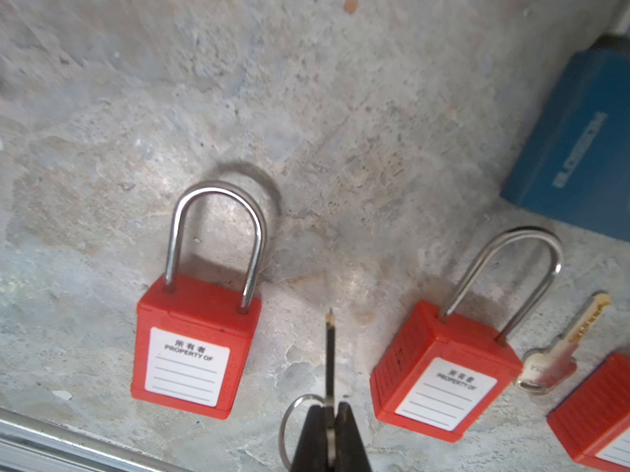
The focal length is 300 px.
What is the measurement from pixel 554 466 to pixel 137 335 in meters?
0.220

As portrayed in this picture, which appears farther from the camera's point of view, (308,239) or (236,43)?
(308,239)

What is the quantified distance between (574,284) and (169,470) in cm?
21.8

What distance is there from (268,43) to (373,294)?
86 millimetres

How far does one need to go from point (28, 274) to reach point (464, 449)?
8.45 inches

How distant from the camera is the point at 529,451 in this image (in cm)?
15.3

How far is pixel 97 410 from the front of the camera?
14.8 centimetres

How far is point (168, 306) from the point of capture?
0.099m

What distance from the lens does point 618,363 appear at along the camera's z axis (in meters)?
0.121

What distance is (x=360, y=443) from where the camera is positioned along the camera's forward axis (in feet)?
0.241

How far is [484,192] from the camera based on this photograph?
10.0cm

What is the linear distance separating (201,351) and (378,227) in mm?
74

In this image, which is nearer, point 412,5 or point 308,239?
point 412,5

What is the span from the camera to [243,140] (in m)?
0.096

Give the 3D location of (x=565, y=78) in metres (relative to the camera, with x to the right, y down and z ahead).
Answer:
(0.068, -0.040, 0.082)

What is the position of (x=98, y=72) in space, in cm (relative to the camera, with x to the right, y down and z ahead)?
(-6.2, -4.4, 9.1)

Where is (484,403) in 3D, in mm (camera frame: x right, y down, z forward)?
(65, 60, 111)

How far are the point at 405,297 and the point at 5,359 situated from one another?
0.584 ft

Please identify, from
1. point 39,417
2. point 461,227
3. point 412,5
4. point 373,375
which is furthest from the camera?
point 39,417

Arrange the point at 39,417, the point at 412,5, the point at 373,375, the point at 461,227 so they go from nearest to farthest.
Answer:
the point at 412,5 < the point at 461,227 < the point at 373,375 < the point at 39,417

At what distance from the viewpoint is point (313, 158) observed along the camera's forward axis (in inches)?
3.86

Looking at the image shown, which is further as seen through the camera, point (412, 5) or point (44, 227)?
point (44, 227)

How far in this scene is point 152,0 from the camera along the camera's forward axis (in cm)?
8.4
